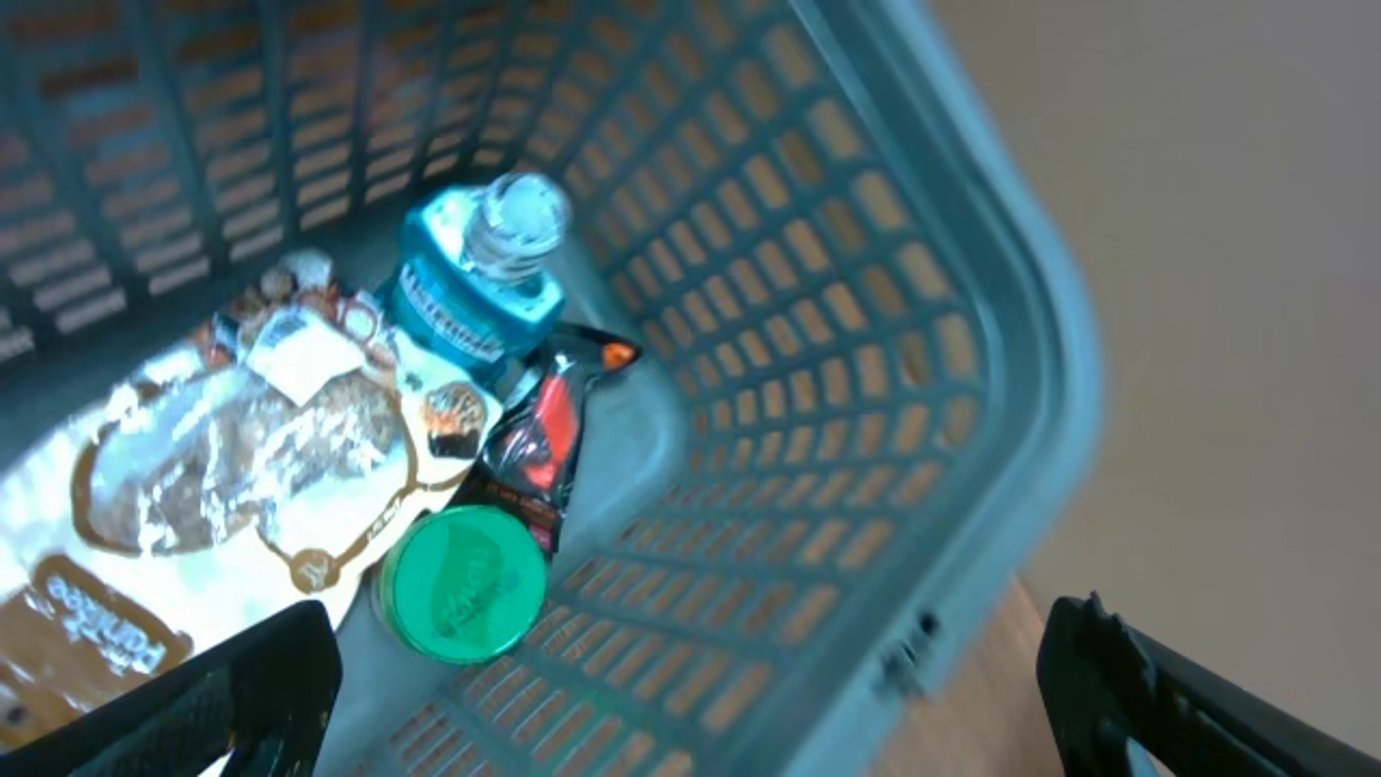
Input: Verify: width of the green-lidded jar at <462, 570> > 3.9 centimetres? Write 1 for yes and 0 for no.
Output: 1
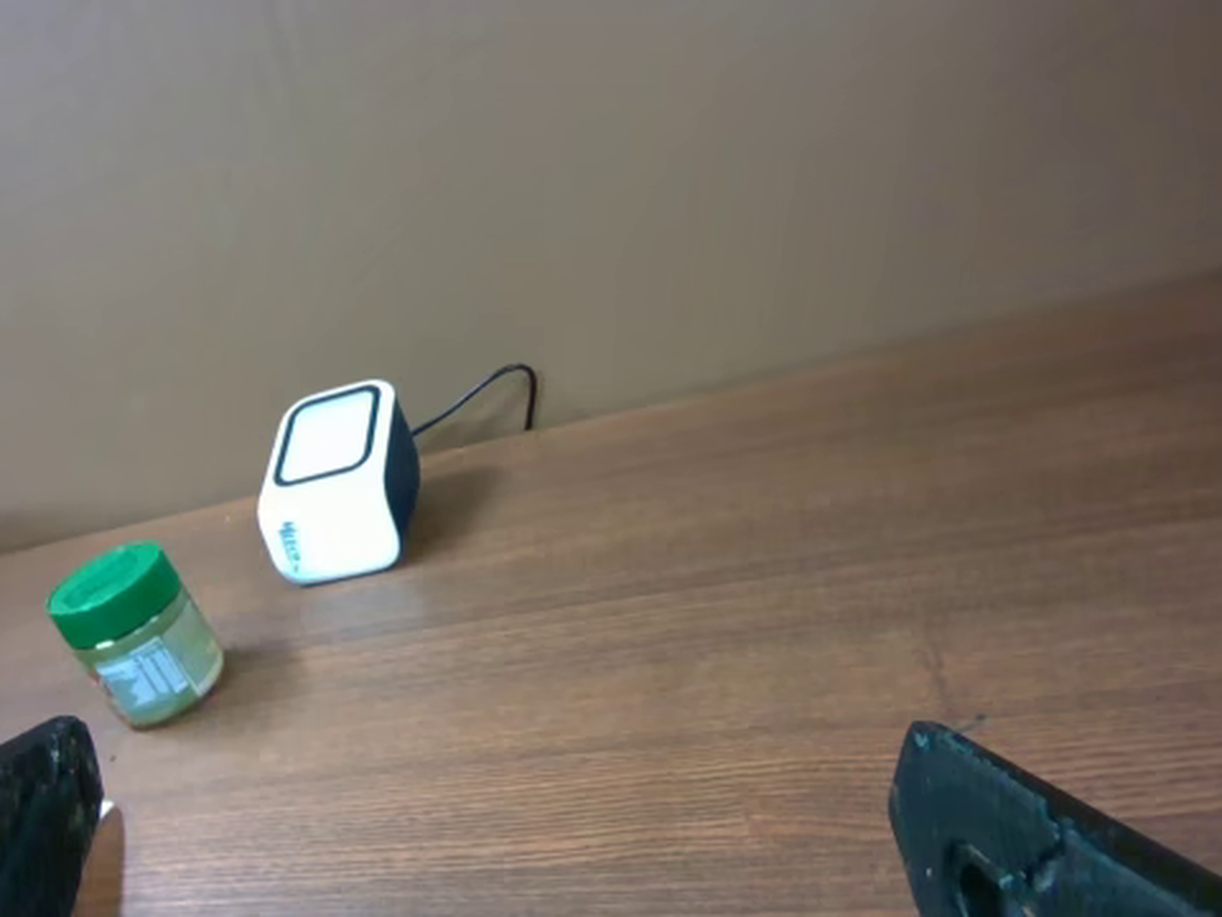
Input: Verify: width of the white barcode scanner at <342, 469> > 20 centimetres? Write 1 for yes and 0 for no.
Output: 0
